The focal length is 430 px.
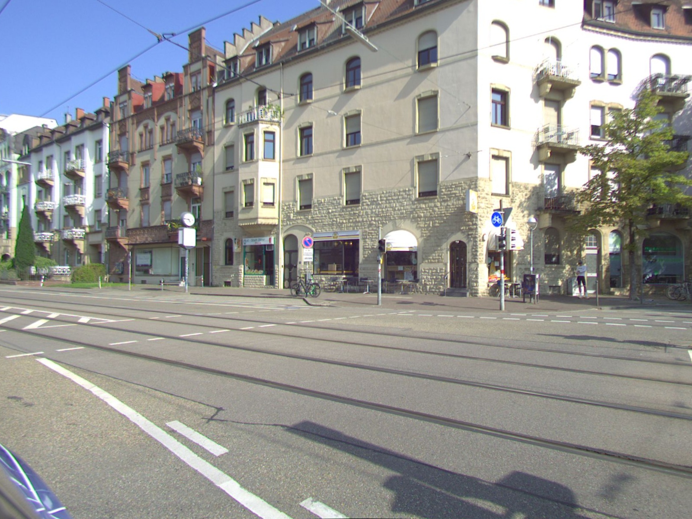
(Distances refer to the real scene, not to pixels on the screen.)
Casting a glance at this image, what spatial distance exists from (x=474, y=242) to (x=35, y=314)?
18.3m

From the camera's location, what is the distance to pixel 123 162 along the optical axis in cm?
4348

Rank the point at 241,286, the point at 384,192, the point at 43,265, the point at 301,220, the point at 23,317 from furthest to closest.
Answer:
the point at 43,265
the point at 241,286
the point at 301,220
the point at 384,192
the point at 23,317

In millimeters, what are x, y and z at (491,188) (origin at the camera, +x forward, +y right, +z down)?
(21737, 7418, -3532)

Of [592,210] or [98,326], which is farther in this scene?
[592,210]

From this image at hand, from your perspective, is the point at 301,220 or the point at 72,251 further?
the point at 72,251

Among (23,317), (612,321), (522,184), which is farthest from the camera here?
(522,184)

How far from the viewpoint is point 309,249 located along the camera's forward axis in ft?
75.9

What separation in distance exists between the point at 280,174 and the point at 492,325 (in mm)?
21335

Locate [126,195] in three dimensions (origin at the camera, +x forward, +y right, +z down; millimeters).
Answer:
(41740, -20673, -5884)

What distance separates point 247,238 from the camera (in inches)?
1232

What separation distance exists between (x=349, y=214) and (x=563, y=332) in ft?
57.2

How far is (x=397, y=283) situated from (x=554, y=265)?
8.53 metres

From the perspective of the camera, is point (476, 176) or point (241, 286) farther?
point (241, 286)

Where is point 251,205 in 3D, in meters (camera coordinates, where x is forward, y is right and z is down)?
(29.96, -6.44, -3.60)

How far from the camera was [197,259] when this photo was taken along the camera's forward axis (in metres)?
35.3

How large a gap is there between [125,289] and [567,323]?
33.3m

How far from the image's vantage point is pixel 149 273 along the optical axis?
46.7 m

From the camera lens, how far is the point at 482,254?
69.8ft

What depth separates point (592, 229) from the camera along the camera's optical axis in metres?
24.1

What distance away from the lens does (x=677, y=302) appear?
1888 cm

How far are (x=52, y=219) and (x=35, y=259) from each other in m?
7.67

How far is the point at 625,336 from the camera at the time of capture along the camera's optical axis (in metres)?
9.14
